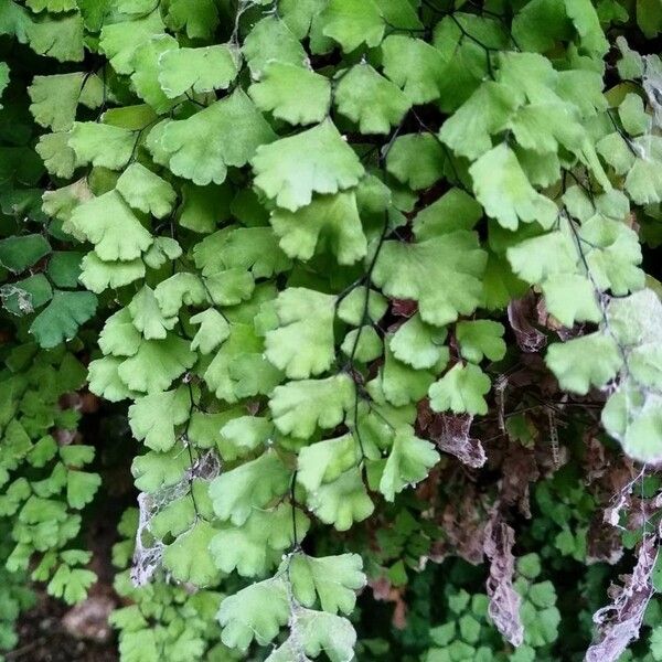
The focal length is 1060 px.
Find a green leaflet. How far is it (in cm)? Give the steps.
Location: (221, 150)
Opposite edges: (168, 162), (262, 117)
Apparent size = sqrt((262 - 168)^2 + (162 - 117)^2) = 104 px
Physical size: about 1.9 cm
Depth = focal length * physical size / apparent size = 1060 * 1.9 / 104 = 19.4 cm
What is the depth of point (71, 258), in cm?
24.5
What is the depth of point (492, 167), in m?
0.178
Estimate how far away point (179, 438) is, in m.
0.219
